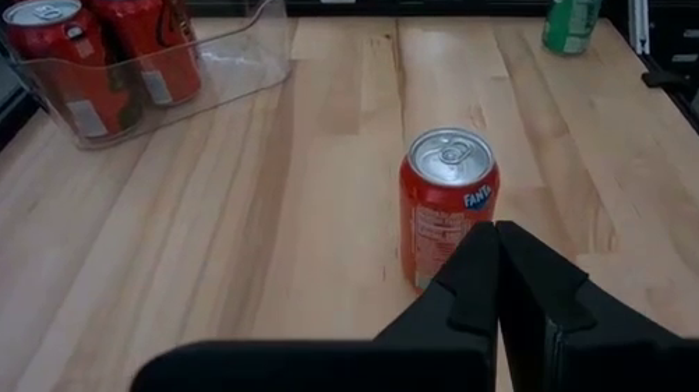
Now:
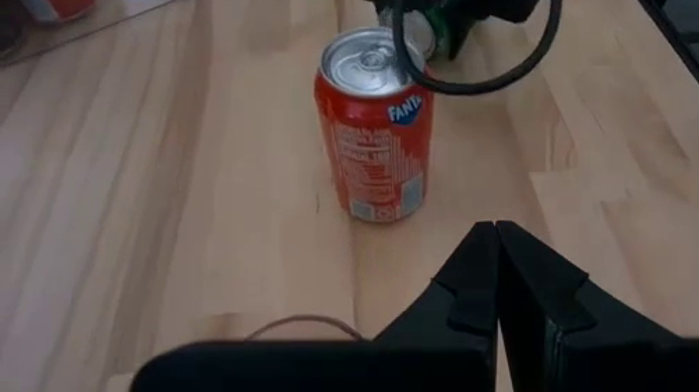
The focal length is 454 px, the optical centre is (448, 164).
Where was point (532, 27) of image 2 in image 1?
[574, 121]
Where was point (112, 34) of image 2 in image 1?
[210, 115]
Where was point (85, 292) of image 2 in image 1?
[181, 342]
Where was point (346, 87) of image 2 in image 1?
[429, 176]
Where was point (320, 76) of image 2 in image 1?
[406, 165]
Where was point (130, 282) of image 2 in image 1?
[219, 336]
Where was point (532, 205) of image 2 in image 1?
hidden
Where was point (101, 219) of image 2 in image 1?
[196, 277]
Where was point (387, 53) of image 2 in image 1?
[463, 149]
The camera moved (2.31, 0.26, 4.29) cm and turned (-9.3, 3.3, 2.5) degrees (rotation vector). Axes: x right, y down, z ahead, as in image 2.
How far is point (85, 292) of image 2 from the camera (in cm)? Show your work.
Match in image 1: (181, 342)
Lens distortion: small
Corrected for the turn = (181, 342) rotated by (9.3, -3.3, -2.5) degrees = (166, 278)
Parallax in x = 166 - 85 = 81 px
Pixels from centre = 166 - 448 = -282 px
Depth = (focal length · move right - pixels from centre · move ahead) / parallax = (454 · 2.31 - (-282) · 4.29) / 81 = (1048.74 - (-1209.78)) / 81 = 2258.52 / 81 = 27.9 cm
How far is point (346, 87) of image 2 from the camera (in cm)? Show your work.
Match in image 1: (429, 176)
Lens distortion: small
Corrected for the turn = (429, 176) rotated by (9.3, -3.3, -2.5) degrees = (401, 103)
Parallax in x = 401 - 346 = 55 px
Pixels from centre = 401 - 448 = -47 px
Depth = (focal length · move right - pixels from centre · move ahead) / parallax = (454 · 2.31 - (-47) · 4.29) / 55 = (1048.74 - (-201.63)) / 55 = 1250.37 / 55 = 22.7 cm
